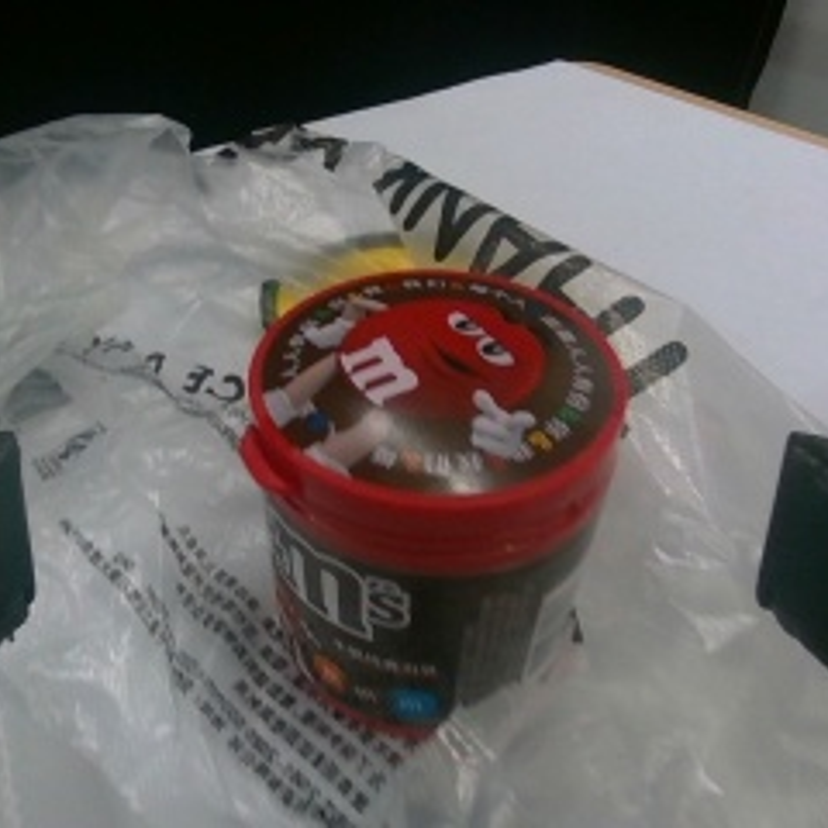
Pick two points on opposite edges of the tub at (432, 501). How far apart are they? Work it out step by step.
Actual size: about 9.1 cm
Edge pixels: (348, 711), (473, 274)
Size in the image = sqrt((473 - 348)^2 + (711 - 274)^2) = 455 px
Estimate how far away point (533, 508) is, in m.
0.108
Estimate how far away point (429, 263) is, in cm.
21.7
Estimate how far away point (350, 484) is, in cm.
11.0
